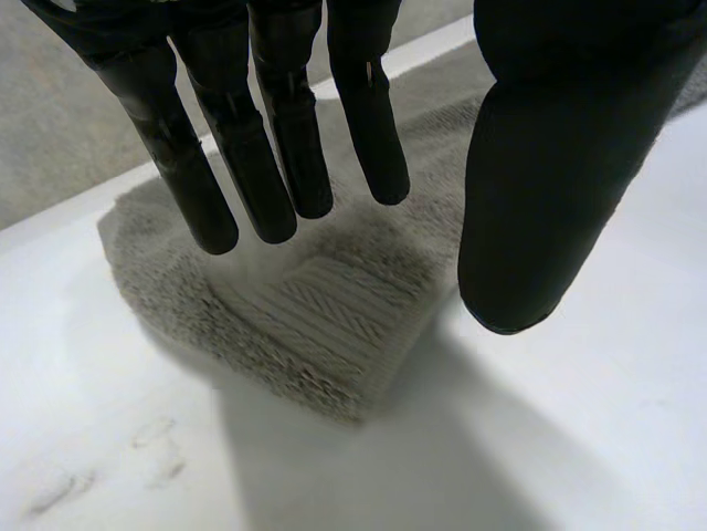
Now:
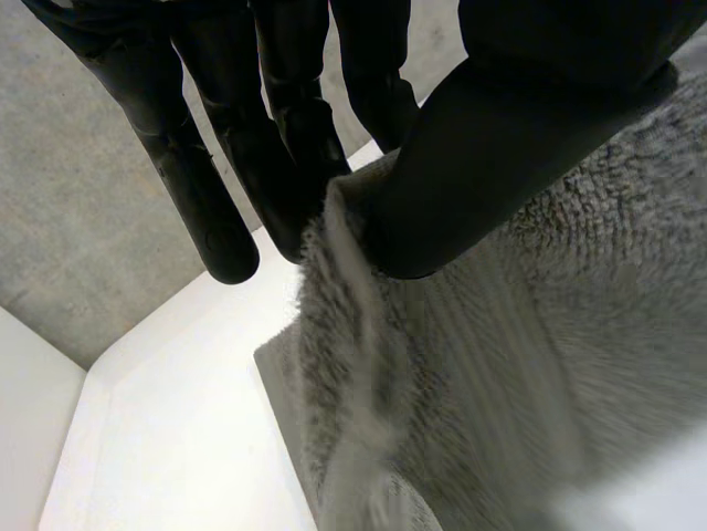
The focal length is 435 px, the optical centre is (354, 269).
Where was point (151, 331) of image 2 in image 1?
[17, 235]
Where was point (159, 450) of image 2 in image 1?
out of view
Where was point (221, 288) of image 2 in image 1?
[102, 202]
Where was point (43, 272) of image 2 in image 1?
out of view
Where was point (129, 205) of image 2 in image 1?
[15, 90]
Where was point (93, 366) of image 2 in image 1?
out of view
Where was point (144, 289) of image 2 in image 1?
[22, 189]
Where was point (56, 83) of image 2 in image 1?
out of view
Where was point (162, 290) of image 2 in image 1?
[45, 196]
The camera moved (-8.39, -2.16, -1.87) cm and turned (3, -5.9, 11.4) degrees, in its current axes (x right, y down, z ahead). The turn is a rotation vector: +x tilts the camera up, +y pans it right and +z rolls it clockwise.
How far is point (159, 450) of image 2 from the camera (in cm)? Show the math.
In image 1: out of view, so can't triangulate
Estimated depth ≈ 37.3 cm
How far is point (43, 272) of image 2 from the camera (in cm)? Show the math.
In image 1: out of view, so can't triangulate
Estimated depth ≈ 60.5 cm
